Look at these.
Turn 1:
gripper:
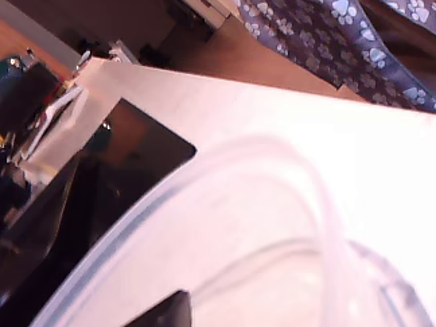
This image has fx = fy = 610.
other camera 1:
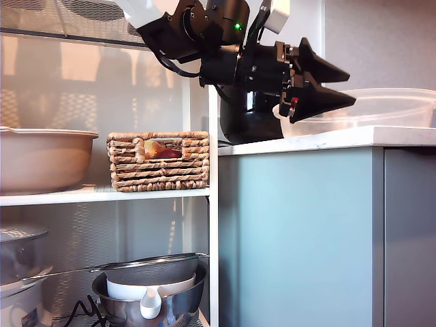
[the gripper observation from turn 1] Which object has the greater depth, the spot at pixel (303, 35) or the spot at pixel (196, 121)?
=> the spot at pixel (303, 35)
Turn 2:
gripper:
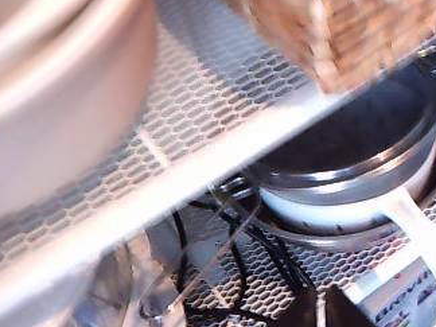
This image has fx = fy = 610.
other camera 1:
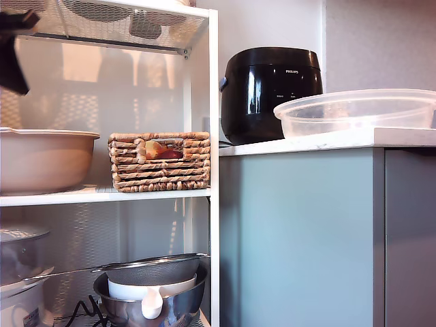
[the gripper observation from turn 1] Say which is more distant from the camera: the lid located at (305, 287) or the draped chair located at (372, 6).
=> the draped chair
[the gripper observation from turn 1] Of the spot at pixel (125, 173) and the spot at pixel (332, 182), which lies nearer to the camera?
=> the spot at pixel (332, 182)
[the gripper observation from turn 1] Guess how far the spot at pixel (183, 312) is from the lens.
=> 125 mm
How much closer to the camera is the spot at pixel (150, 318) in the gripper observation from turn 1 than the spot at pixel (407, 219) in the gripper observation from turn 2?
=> 389 mm
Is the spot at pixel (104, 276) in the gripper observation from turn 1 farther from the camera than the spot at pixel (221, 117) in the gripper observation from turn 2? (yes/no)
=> yes
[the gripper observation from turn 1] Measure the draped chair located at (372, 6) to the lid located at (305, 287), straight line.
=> 545 mm
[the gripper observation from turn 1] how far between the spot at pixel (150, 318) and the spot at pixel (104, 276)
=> 385 mm
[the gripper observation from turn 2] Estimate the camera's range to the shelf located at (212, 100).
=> 385 mm
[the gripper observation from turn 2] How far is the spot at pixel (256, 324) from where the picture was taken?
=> 630 mm
